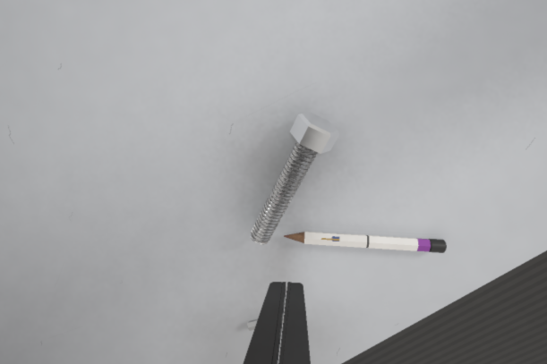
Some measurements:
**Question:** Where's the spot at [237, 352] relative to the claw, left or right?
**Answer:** left

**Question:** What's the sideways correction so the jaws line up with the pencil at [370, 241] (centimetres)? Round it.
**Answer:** right 5 centimetres

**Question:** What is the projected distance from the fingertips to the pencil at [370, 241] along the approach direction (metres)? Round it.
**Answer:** approximately 0.10 metres

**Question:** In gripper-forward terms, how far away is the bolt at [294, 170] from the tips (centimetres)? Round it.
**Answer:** approximately 8 centimetres

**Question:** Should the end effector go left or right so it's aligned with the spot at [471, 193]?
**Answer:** right

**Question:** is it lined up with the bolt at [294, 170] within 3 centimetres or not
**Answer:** yes

